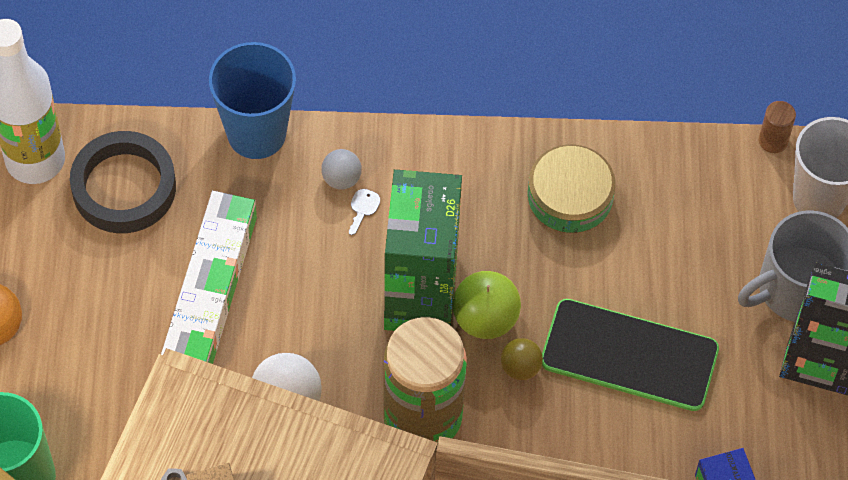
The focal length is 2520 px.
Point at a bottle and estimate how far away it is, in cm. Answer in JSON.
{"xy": [26, 112], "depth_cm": 237.9}
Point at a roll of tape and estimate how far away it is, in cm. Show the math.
Location: (111, 149)
Edge pixels: (70, 182), (175, 182)
Size in the image = 175 − 70 = 105 px
Real size ≈ 10.3 cm
Depth = focal length × real size ÷ size in the image = 2520 × 10.3 ÷ 105 = 247.2 cm
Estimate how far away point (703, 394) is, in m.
2.395
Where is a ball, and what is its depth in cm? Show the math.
Location: (521, 359)
Edge pixels: (501, 359), (542, 359)
Size in the image = 542 − 501 = 41 px
Real size ≈ 3.9 cm
Depth = focal length × real size ÷ size in the image = 2520 × 3.9 ÷ 41 = 239.7 cm
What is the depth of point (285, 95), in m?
2.487
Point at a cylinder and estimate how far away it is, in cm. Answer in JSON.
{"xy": [777, 126], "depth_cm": 248.1}
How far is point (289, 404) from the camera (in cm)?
216.2
